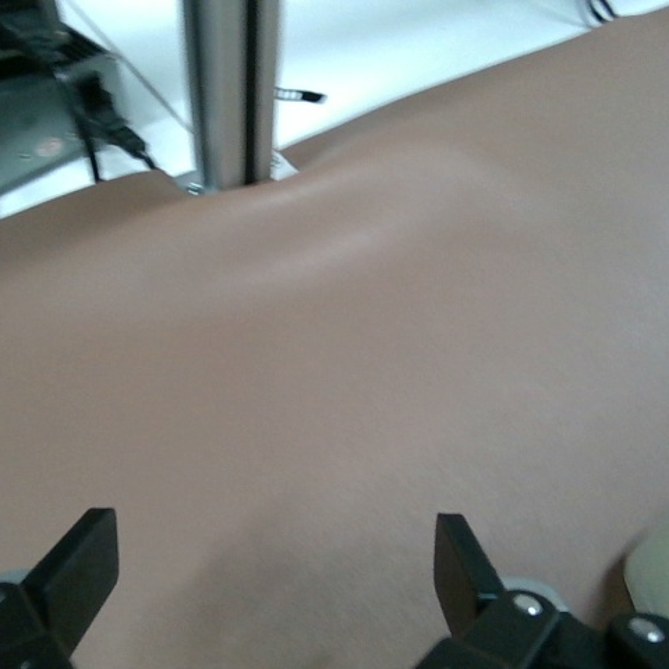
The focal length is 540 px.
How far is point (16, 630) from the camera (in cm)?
9.3
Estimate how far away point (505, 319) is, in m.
0.306
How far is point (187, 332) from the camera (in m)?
0.280
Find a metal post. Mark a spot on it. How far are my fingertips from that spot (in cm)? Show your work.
Where the fingertips would meet: at (277, 544), depth ~ 16.4 cm
Metal post: at (230, 34), depth ~ 25.5 cm
Forward = object depth - fingertip depth = 25.5 - 16.4 = 9.1 cm
Right of the fingertips ~ -2.8 cm
Down from the fingertips ~ -20.8 cm
Distance = sqrt(forward**2 + right**2 + down**2) = sqrt(9.1**2 + (-2.8)**2 + (-20.8)**2) = 22.9 cm
